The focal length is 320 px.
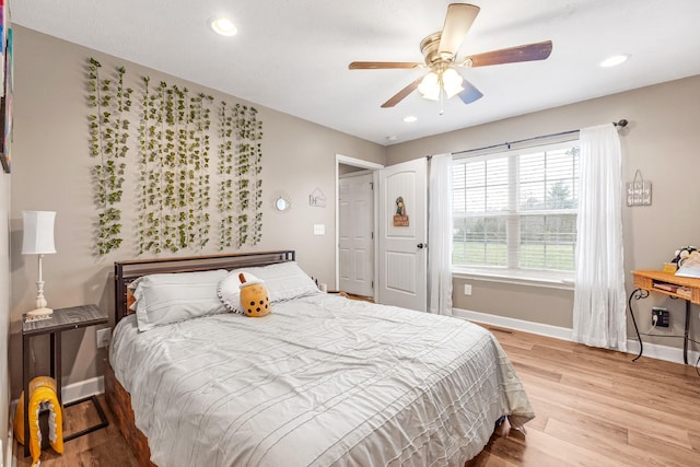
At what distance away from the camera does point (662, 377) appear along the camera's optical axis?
2570 millimetres

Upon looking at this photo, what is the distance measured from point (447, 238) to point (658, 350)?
2.25 m

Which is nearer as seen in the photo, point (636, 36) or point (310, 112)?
point (636, 36)

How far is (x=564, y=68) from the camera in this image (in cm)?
261

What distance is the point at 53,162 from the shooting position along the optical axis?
213 cm

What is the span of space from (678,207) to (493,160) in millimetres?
1744

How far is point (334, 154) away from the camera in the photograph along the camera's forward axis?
4164mm

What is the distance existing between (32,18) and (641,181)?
4.92 meters

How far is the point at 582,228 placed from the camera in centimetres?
325

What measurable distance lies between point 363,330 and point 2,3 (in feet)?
6.24

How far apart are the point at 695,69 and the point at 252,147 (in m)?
3.97

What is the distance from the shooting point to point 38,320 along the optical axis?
1.85 m

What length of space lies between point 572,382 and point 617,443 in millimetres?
753

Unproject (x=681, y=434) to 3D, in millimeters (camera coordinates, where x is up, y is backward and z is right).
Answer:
(-1192, -1878, 1966)

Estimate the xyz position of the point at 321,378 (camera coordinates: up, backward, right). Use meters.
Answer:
(-0.61, -1.32, -0.12)

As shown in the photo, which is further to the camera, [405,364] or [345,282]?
[345,282]

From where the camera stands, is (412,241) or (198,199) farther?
(412,241)

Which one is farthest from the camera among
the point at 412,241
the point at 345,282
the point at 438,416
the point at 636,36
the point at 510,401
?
the point at 345,282

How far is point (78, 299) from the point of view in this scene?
7.33 feet

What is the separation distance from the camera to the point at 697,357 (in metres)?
2.78

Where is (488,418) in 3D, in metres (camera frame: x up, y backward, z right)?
(-0.97, -1.66, 0.73)

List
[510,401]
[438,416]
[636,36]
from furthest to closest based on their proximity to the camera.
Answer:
[636,36], [510,401], [438,416]

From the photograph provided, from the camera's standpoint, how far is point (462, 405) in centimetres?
148
